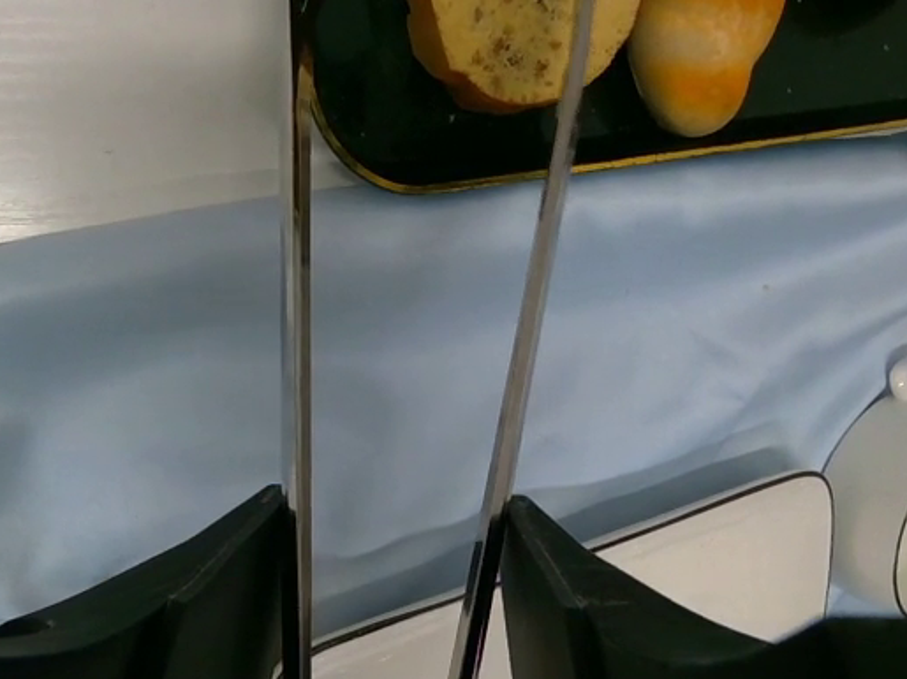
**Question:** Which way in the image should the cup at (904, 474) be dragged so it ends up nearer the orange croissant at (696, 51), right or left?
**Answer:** Left.

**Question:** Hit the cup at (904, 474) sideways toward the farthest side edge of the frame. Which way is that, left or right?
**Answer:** Left.

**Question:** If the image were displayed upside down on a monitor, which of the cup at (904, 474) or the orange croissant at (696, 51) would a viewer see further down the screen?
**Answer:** The orange croissant.

